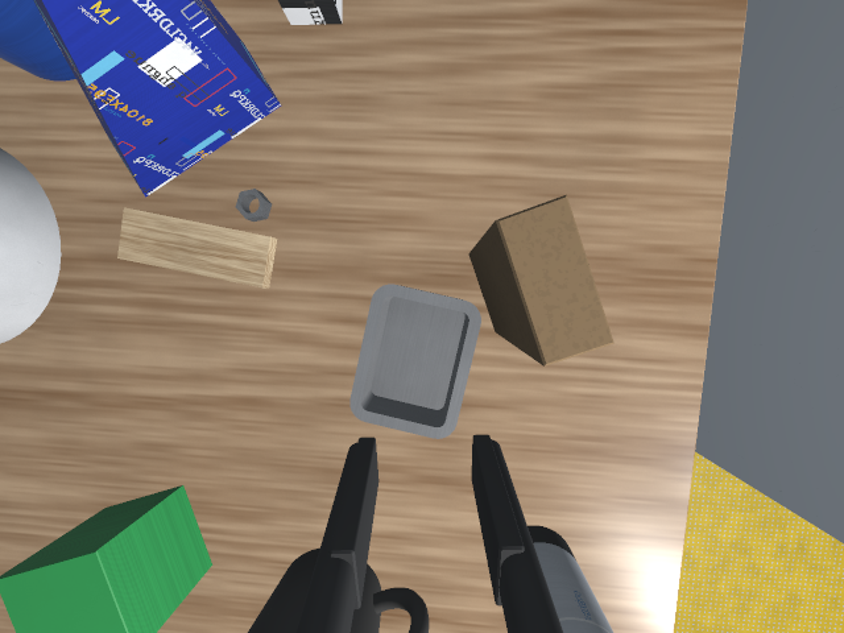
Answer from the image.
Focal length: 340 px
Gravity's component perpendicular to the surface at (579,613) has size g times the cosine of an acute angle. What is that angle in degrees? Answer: Around 90 degrees
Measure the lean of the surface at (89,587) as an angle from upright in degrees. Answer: Around 90 degrees
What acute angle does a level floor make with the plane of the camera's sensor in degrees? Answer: Around 5 degrees
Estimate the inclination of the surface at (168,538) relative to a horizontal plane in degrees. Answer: Around 90 degrees
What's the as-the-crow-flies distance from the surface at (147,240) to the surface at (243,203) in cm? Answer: Around 6 centimeters
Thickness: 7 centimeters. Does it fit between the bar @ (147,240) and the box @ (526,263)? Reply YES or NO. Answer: YES
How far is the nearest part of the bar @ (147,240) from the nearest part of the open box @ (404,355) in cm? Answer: Around 7 centimeters
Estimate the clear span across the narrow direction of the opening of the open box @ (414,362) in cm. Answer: Around 5 centimeters
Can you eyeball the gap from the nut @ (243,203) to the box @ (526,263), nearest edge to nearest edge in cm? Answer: Around 12 centimeters
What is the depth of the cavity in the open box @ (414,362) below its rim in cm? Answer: Around 3 centimeters
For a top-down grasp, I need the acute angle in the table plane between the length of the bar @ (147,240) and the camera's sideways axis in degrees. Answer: Around 11 degrees
